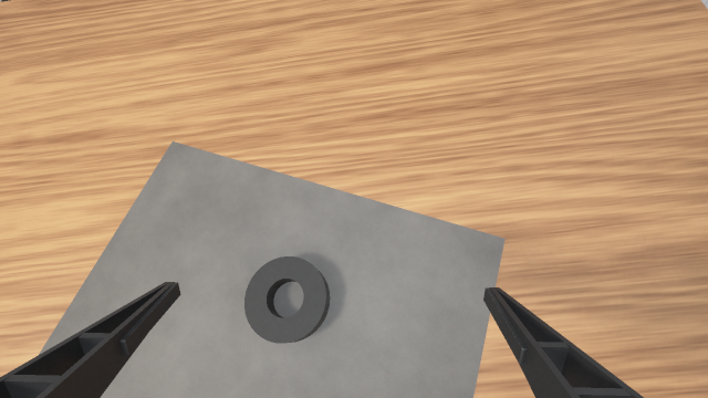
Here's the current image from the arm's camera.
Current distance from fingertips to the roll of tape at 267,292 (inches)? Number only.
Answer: 7.2
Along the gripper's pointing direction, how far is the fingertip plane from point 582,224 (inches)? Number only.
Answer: 6.9
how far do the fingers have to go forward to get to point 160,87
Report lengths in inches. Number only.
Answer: 12.9
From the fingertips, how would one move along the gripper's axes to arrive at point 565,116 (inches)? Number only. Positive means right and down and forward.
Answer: 8.7, -1.4, 10.0
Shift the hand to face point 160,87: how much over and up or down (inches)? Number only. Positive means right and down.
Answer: -9.4, -2.4
